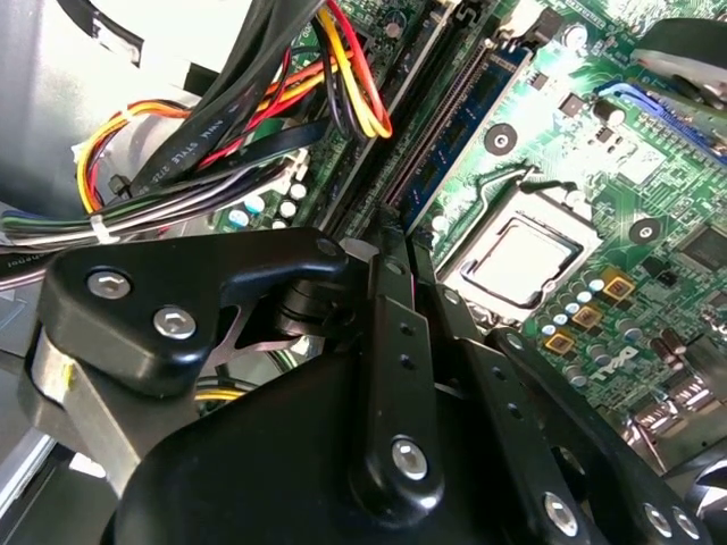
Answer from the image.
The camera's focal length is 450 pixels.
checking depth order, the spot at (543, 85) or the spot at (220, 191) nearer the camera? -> the spot at (220, 191)
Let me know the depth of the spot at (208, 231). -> roughly 20.0 centimeters
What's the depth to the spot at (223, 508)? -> roughly 5.3 centimeters
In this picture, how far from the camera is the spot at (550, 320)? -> roughly 20.2 centimeters
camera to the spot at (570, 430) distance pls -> roughly 9.7 centimeters
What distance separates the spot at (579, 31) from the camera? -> roughly 14.2 centimeters
